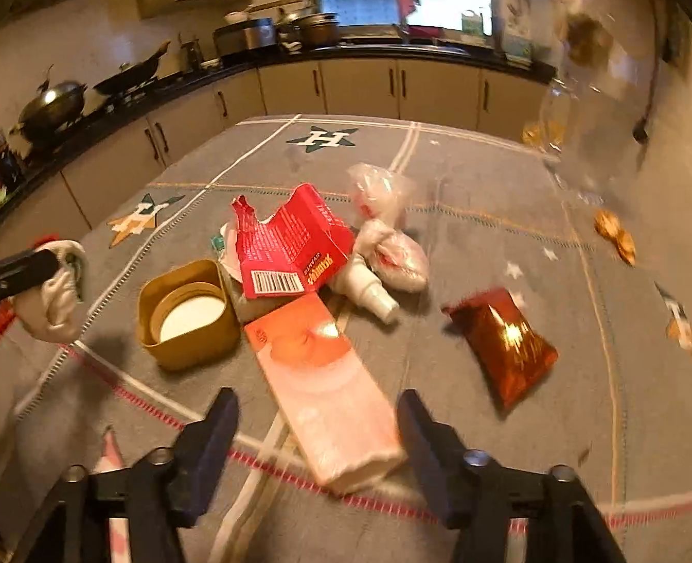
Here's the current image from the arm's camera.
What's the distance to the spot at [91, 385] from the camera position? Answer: 16.3 cm
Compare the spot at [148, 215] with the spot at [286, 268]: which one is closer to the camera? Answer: the spot at [286, 268]
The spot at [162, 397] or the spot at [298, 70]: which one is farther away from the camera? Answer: the spot at [298, 70]
